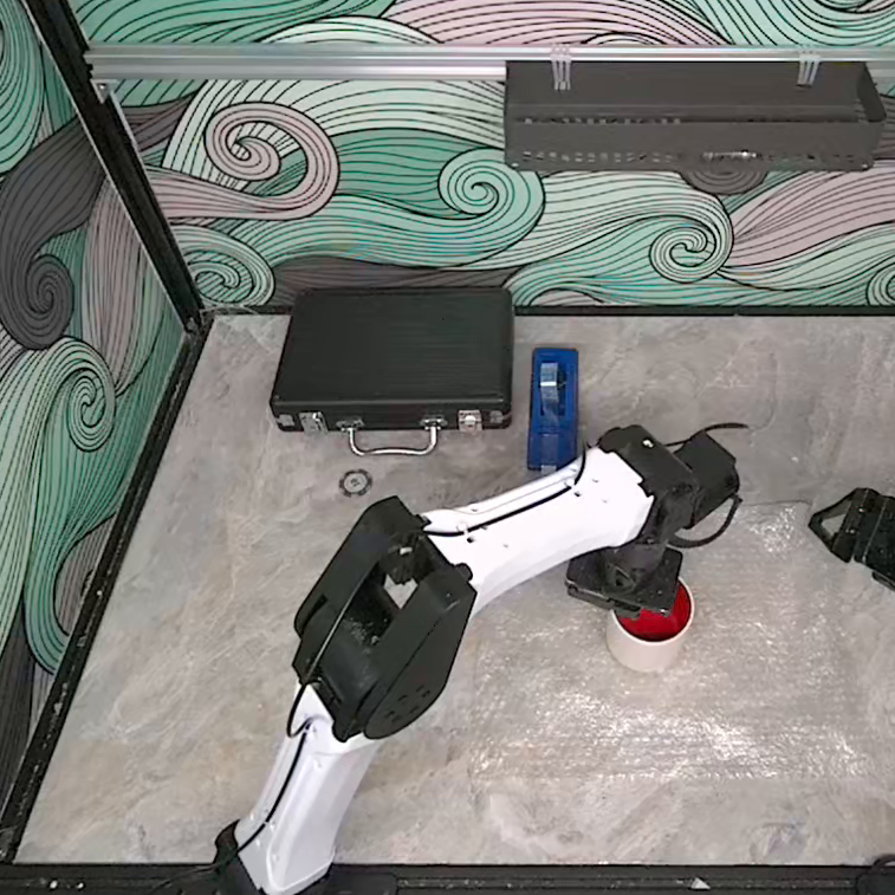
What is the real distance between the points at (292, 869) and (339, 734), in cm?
17.1
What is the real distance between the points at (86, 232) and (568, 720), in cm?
78.9
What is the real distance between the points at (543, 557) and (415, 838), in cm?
38.9
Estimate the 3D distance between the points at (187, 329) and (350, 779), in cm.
87.4
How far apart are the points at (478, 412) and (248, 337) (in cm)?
37.9
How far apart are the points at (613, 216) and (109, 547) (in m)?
0.764
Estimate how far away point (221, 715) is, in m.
0.870
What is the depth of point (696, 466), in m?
0.739
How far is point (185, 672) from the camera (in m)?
0.901
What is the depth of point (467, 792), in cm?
82.1
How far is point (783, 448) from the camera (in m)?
1.090
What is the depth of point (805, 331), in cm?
122.1
